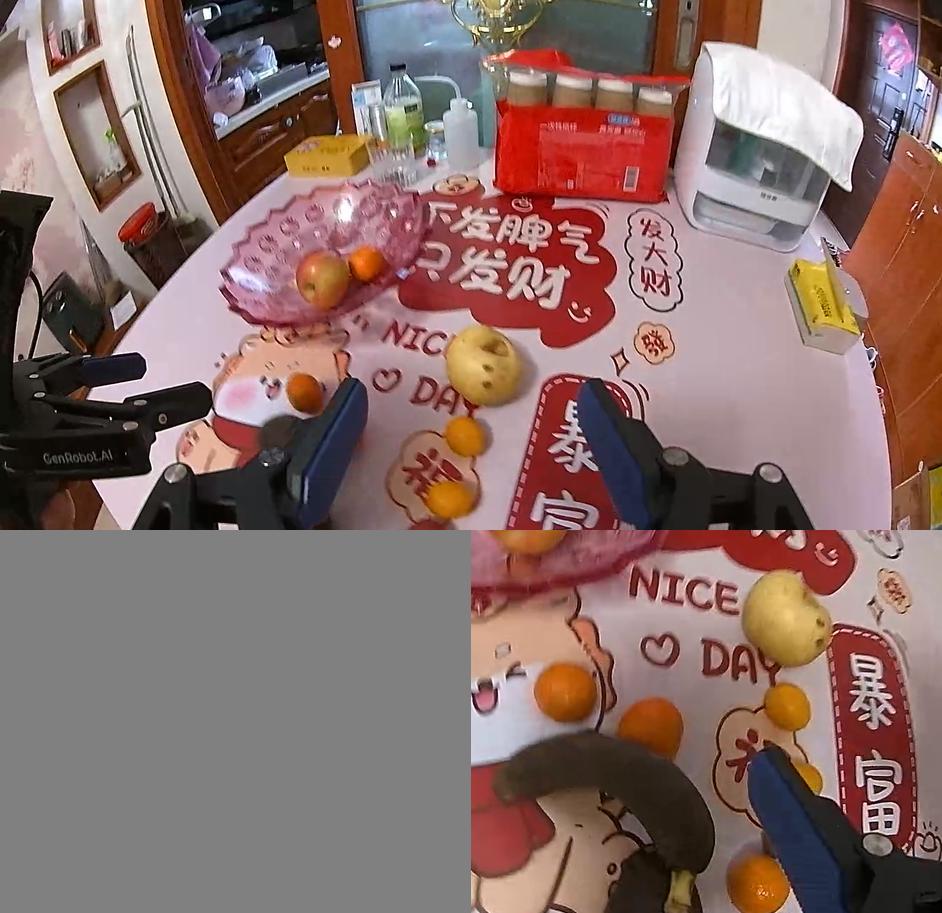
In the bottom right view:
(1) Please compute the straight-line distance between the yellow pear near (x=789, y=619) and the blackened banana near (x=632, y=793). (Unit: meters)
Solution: 0.162m.
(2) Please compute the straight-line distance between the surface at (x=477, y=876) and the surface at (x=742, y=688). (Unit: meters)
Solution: 0.225m.
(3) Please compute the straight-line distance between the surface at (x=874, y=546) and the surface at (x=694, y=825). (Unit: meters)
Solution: 0.398m.
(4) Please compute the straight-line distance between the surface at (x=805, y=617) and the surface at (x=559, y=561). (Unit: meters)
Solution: 0.185m.
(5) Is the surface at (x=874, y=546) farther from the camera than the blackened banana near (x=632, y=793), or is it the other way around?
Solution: The surface at (x=874, y=546).
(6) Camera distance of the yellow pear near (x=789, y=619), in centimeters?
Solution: 30.1cm.
